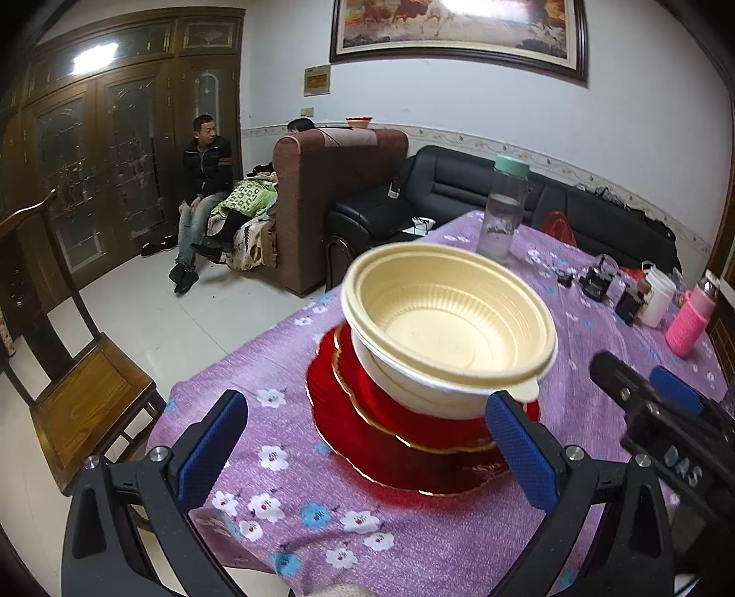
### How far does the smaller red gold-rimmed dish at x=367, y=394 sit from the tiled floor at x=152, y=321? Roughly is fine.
6 ft.

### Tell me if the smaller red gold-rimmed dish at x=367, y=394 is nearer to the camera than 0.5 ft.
No.

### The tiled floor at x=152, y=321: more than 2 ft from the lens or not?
Yes.

